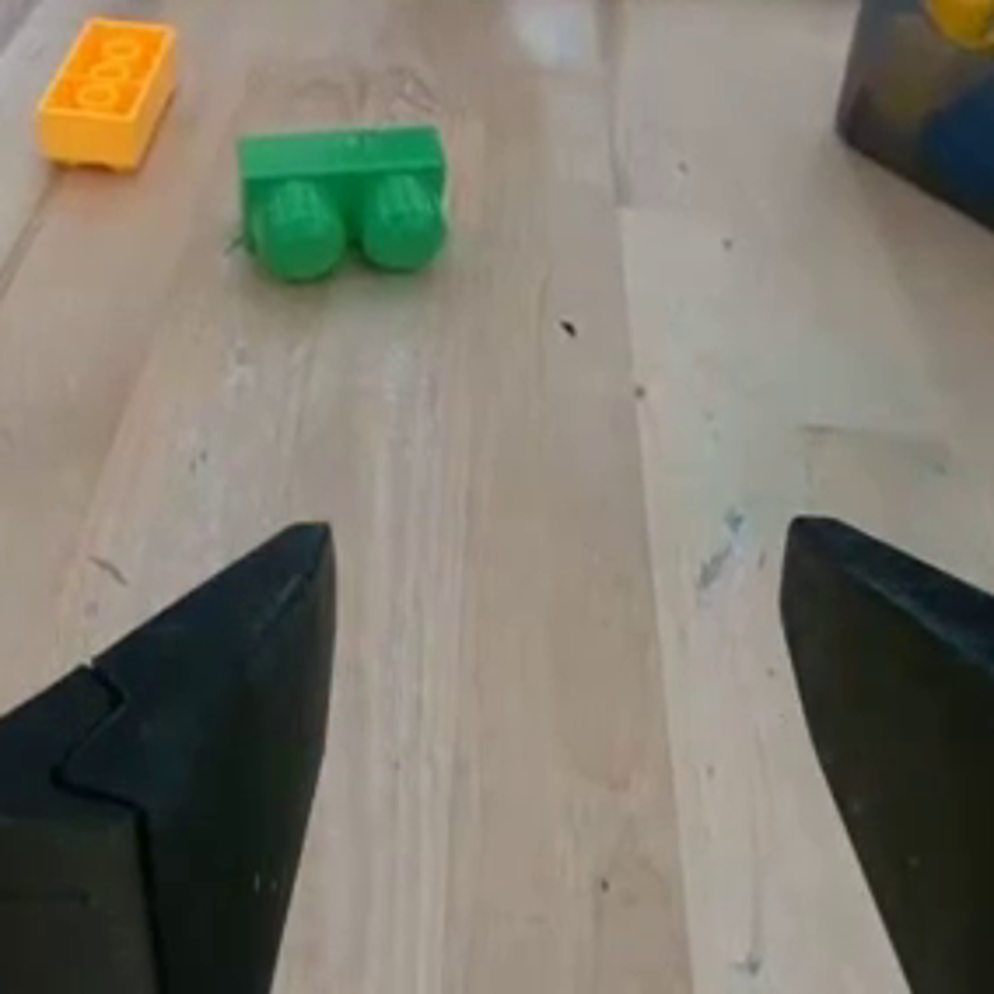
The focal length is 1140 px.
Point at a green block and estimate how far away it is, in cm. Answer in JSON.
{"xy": [344, 187], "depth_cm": 34.4}
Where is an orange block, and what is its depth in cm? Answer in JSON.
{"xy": [110, 89], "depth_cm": 38.2}
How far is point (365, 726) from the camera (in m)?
0.245
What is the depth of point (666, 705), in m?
0.255
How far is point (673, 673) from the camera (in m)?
0.261
